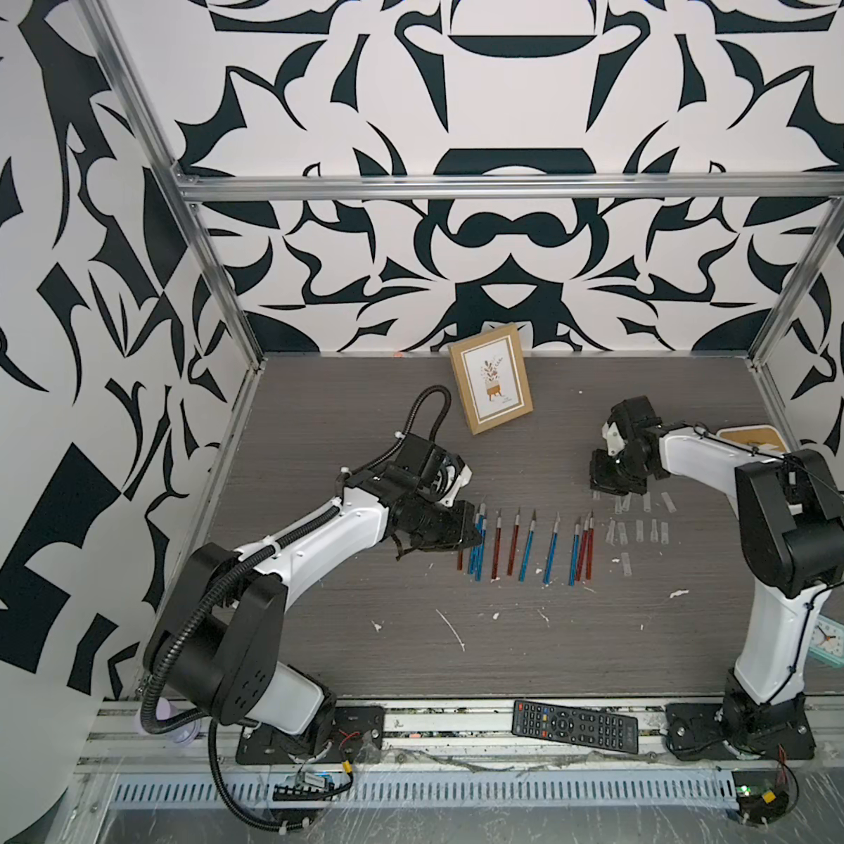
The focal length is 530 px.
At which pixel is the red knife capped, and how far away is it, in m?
(510, 560), 0.922 m
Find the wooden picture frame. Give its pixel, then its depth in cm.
(489, 371), 106.2 cm
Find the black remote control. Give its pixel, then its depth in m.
(536, 719), 0.761 m
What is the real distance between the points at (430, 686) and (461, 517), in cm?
26.7
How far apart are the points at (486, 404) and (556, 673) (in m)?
0.50
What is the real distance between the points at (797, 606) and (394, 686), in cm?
56.6
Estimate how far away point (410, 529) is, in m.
0.73
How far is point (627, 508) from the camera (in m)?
0.98
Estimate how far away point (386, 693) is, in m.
0.79
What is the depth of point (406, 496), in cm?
64.8
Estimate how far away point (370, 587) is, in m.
0.90
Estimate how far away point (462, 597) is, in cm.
88.6
